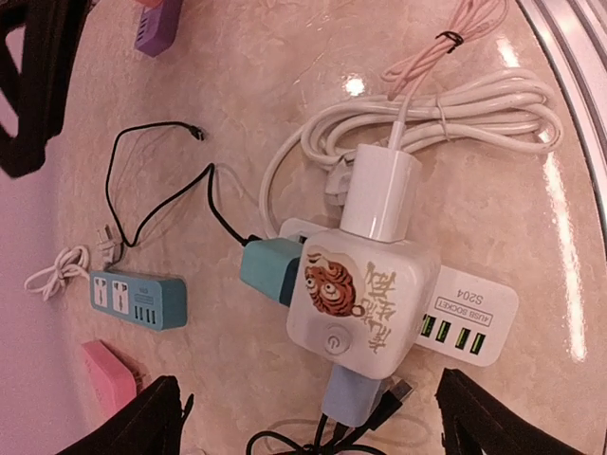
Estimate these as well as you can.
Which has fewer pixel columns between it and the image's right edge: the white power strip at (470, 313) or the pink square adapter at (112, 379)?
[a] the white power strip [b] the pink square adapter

a

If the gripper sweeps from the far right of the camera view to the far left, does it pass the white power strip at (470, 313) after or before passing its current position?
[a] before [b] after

a

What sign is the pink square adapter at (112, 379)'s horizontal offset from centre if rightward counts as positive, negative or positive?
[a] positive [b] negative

b

